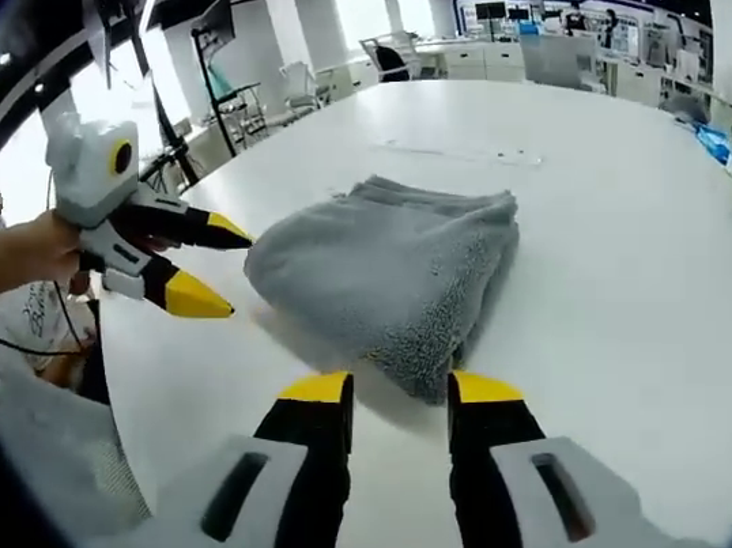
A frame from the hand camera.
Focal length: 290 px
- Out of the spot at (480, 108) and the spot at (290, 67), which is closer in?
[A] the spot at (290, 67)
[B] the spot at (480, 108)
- B
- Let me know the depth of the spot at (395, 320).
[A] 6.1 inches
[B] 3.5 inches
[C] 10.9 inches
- A
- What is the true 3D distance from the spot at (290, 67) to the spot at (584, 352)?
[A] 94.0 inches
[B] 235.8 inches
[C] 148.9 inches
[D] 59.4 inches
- C
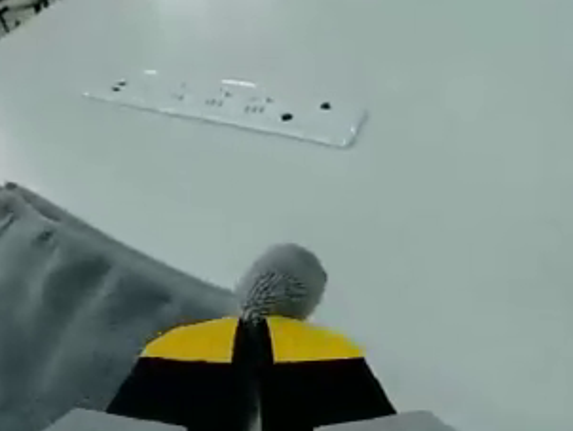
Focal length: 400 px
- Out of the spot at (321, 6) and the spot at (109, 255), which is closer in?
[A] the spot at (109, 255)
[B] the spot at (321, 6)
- A
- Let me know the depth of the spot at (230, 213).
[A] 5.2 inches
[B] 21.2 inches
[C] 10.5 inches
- C
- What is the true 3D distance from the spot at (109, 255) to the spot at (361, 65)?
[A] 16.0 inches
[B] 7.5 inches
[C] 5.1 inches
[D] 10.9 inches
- D
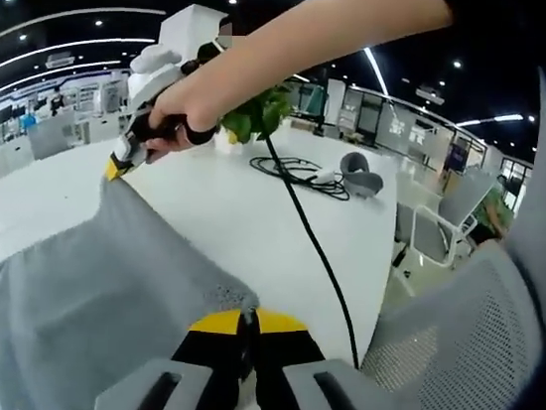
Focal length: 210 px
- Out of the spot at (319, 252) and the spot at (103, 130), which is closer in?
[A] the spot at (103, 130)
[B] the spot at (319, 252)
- B
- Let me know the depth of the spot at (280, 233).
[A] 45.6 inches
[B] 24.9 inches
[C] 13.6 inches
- C
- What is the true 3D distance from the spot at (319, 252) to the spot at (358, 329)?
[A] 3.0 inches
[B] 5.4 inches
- B
